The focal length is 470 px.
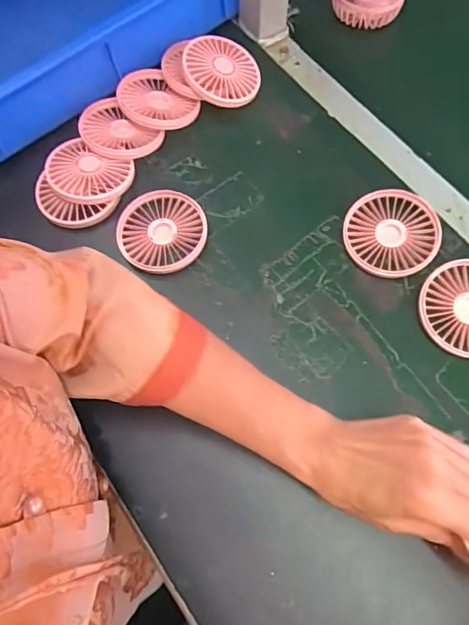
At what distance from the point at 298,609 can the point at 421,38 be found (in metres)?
0.828

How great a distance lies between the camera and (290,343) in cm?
42.8

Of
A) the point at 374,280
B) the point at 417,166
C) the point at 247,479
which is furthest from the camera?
the point at 417,166

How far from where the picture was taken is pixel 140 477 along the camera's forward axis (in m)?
0.396

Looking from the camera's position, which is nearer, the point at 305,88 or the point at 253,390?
the point at 253,390

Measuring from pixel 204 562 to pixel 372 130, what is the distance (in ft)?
1.482

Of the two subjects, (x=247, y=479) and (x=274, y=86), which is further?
(x=274, y=86)

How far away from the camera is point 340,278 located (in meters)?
0.445

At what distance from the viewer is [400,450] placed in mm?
308

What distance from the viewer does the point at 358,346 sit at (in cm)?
42.4

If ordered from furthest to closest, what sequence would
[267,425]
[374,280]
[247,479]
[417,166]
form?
[417,166]
[374,280]
[247,479]
[267,425]

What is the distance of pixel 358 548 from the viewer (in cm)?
37.0

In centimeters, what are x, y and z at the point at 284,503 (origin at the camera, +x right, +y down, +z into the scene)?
(4.1, 15.7, 38.5)

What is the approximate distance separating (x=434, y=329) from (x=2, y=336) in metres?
0.344

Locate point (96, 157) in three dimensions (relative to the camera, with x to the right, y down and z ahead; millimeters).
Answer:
(-143, -160, 484)

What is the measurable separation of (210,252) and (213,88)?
19.1 centimetres

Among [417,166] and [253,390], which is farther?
[417,166]

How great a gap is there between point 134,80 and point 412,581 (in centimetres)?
54.4

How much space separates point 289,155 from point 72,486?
37.5 centimetres

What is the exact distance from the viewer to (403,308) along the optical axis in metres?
0.431

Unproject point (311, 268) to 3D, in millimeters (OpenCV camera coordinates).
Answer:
(74, -42, 450)

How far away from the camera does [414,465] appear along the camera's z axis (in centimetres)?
29.9

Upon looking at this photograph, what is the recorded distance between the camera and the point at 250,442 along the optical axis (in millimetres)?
340
